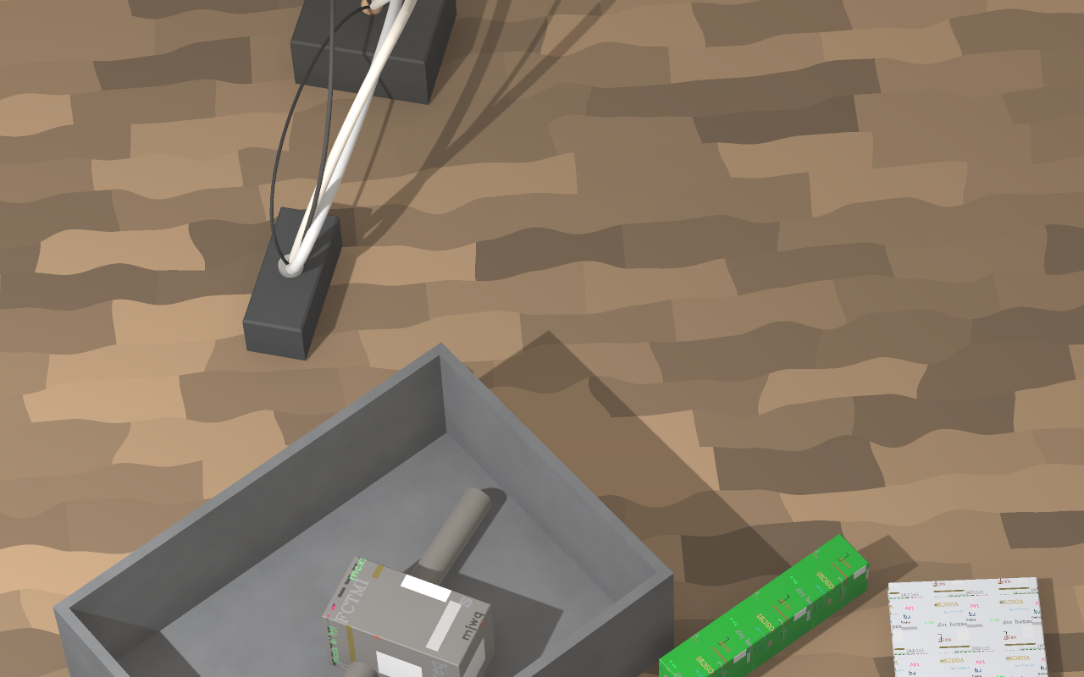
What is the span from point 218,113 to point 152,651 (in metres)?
0.573

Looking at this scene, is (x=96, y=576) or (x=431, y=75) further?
(x=431, y=75)

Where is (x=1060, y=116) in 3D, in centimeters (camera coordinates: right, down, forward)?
(47.1, -20.2, 359.6)

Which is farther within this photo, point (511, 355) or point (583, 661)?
point (511, 355)

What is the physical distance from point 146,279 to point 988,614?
2.662 feet

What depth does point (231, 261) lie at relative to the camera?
353.0cm

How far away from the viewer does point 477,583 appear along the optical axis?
3.325m

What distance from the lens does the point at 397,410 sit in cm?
333.2

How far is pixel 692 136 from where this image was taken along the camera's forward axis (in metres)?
3.596

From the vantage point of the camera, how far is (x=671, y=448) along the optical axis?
11.158ft

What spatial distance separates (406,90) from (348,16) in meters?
0.096

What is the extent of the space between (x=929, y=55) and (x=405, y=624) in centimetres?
80.3

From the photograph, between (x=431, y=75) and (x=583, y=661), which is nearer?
(x=583, y=661)

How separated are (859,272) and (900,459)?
0.655ft

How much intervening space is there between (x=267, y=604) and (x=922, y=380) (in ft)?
1.972

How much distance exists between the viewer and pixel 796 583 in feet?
10.718

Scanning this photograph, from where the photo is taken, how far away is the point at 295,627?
3306 millimetres

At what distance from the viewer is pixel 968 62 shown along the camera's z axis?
363.6cm

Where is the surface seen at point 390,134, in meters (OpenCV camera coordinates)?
(-0.138, -0.185, 3.608)

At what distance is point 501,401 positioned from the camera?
343.4 centimetres

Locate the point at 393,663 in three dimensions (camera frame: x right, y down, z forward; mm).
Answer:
(-121, 266, 3233)
